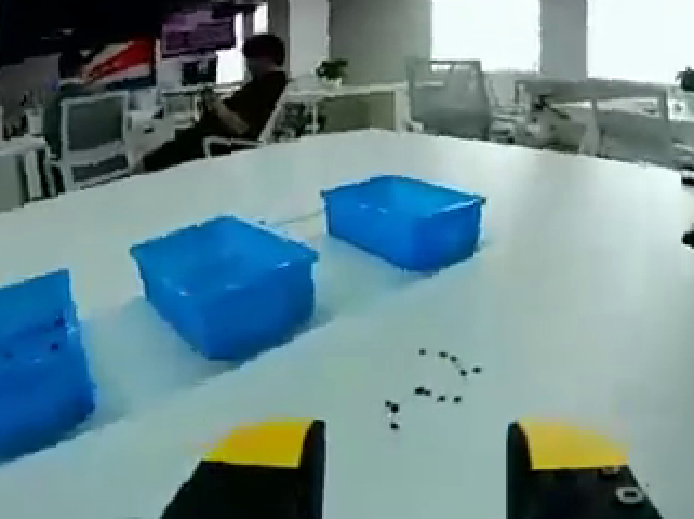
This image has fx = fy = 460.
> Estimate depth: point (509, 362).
29.9 cm.
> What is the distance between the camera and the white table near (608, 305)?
34.4 cm.
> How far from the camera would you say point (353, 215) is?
50.0 cm.
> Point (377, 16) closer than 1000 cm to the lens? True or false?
True.
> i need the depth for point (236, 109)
217.1 cm.
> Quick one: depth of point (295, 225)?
58.3 cm.
